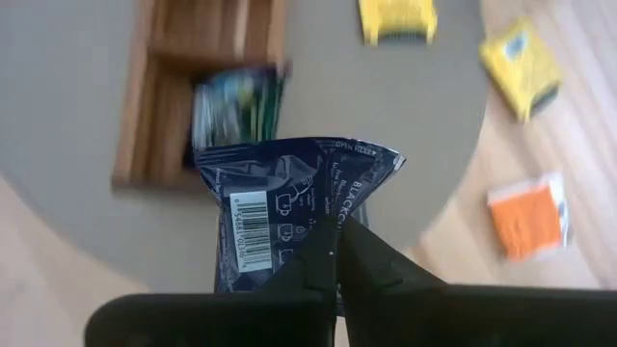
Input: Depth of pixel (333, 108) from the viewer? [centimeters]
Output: Its depth is about 23 cm.
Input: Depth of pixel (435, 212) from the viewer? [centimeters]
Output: Its depth is about 25 cm.
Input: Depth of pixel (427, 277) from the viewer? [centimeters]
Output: Its depth is about 7 cm.
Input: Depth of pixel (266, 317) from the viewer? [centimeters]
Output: Its depth is about 4 cm.
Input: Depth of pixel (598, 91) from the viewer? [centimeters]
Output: Its depth is about 30 cm.
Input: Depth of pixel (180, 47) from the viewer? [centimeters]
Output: Its depth is about 17 cm.
